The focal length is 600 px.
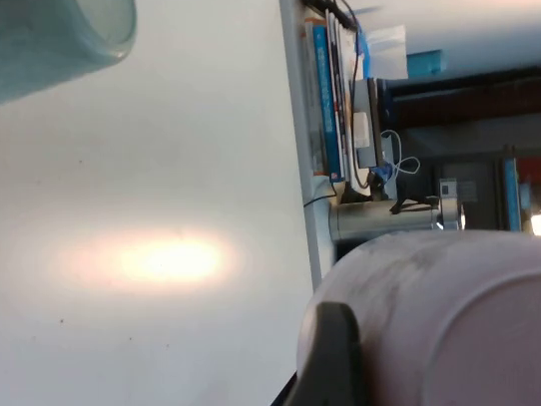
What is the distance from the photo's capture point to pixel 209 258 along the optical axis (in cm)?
41.5

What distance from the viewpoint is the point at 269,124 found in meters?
0.551

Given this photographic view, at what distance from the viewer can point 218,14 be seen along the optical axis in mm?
467

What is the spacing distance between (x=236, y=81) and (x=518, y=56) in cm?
57.8

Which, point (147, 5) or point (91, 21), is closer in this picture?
point (91, 21)

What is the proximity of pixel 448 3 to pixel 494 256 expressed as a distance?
61.4 centimetres

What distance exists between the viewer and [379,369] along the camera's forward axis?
105 millimetres

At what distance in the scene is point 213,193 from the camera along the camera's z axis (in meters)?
0.431

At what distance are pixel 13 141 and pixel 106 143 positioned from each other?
0.206 ft

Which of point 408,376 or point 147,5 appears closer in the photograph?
point 408,376

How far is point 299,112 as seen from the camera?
1.952 feet

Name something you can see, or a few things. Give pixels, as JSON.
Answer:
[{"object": "mint green cup", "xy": [43, 23]}]

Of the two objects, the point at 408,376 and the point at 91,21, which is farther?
the point at 91,21

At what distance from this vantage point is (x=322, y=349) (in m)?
0.092

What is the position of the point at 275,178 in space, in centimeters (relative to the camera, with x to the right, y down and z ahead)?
(0.5, -2.3, 55.3)

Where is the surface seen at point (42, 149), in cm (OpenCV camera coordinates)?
(-10.3, -2.4, 27.6)

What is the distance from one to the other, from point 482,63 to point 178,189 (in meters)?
0.687

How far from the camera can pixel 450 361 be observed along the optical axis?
9.9cm
